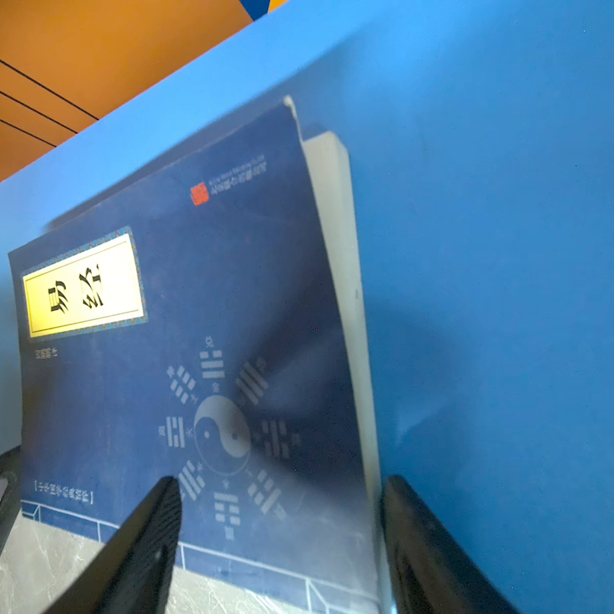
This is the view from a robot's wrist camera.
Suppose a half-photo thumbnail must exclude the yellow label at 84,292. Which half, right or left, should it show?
right
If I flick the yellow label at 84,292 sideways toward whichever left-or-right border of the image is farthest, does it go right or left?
right
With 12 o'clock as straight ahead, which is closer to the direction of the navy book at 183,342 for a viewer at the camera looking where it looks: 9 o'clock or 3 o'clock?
9 o'clock
